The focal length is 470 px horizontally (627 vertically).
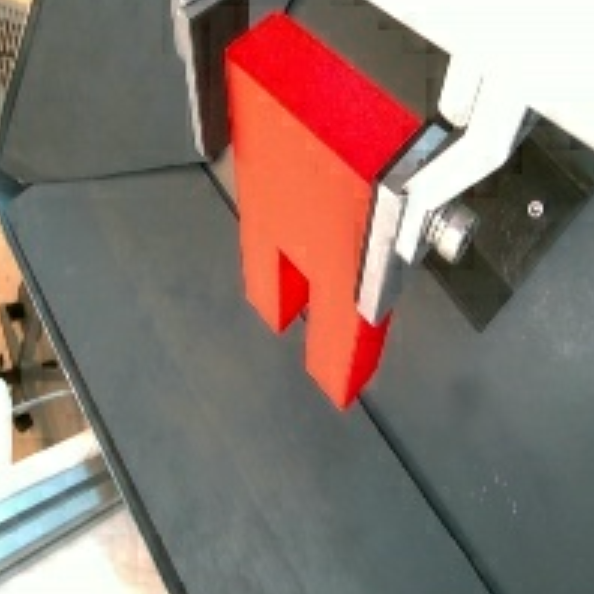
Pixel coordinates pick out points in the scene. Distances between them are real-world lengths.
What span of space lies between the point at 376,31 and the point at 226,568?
1.232 ft

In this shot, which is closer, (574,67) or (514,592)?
(574,67)

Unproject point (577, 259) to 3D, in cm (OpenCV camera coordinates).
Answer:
(20.9, -2.1, 35.7)

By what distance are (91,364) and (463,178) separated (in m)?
0.42

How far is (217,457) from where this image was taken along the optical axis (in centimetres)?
42.3

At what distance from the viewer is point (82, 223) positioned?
50.0cm

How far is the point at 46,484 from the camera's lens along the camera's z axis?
424 mm

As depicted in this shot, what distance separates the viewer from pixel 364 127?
13.0cm

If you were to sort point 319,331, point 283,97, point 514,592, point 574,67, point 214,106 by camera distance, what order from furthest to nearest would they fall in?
point 514,592, point 319,331, point 214,106, point 283,97, point 574,67

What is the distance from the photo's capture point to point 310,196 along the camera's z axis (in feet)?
0.47

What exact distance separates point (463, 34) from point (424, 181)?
3.5cm

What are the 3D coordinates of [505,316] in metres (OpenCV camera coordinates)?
(0.168, 0.012, 0.385)

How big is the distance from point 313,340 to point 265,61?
8.2cm

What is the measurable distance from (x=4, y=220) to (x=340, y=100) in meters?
0.50

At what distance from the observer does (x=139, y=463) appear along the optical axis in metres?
0.42

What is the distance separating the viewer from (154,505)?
407 mm

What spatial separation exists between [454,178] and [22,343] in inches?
79.13

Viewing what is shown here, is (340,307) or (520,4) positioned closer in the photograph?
(520,4)

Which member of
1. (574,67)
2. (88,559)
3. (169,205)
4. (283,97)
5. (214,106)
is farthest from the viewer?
(169,205)

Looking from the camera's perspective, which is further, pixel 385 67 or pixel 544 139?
pixel 385 67

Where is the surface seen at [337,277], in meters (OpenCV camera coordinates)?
(0.013, -0.005, 0.153)

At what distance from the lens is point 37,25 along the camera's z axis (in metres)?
0.45

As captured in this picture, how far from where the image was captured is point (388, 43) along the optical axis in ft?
1.36
